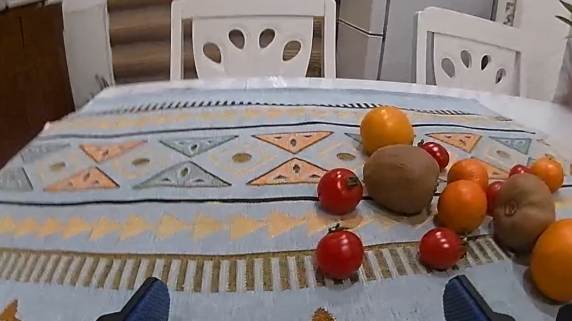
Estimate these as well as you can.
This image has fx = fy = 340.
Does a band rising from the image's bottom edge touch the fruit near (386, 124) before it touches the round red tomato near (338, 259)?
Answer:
no
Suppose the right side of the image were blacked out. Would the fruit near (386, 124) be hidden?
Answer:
yes
